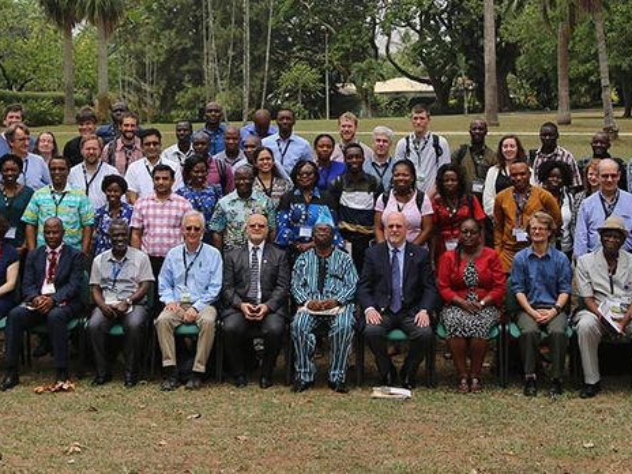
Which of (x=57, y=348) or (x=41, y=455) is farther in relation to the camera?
(x=57, y=348)

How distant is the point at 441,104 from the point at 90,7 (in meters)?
26.2

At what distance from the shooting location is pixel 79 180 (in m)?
9.82

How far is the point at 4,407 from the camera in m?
8.00

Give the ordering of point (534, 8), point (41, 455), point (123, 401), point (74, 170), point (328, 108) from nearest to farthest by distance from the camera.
point (41, 455) → point (123, 401) → point (74, 170) → point (534, 8) → point (328, 108)

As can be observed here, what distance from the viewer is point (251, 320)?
887cm

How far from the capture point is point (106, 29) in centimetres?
4225

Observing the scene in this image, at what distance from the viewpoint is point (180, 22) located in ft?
198

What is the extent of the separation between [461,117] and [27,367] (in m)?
33.3

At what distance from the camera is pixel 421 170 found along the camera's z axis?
33.1ft

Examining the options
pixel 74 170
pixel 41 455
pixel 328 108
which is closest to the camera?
pixel 41 455

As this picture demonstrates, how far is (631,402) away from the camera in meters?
8.22

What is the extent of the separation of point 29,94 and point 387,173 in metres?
38.1

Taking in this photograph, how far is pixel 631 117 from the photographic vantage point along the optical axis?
149 ft

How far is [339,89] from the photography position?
64745 mm

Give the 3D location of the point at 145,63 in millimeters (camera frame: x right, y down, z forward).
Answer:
(-9949, -10112, 63942)

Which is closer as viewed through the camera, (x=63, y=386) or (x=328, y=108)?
(x=63, y=386)

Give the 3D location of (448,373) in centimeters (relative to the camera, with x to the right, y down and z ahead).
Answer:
(110, 114, 924)

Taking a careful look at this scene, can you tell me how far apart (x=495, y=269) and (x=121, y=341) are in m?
3.14

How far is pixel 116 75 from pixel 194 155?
189 feet

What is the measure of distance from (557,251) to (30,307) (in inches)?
167

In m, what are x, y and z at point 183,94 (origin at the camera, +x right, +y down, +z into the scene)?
(-7.32, -7.85, 60.62)

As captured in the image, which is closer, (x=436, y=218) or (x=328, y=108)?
(x=436, y=218)
